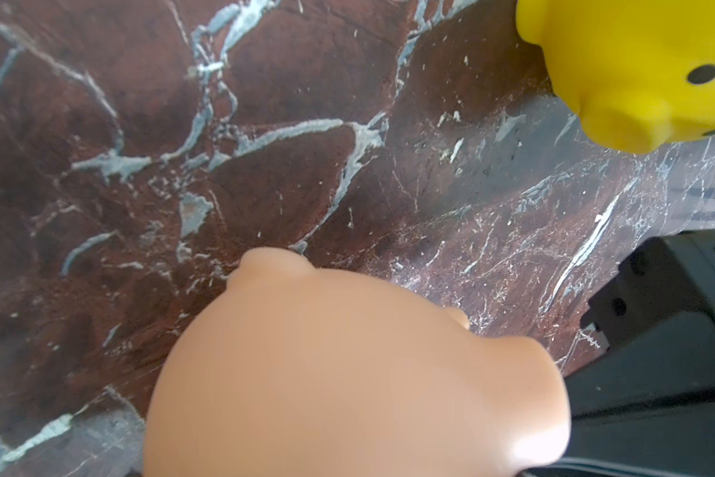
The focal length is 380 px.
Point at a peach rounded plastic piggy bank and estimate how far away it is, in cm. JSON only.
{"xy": [345, 432], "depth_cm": 7.3}
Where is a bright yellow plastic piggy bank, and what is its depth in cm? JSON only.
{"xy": [693, 34], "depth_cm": 12.2}
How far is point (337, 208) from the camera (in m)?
0.155
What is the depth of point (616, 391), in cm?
10.4
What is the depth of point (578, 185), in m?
0.255
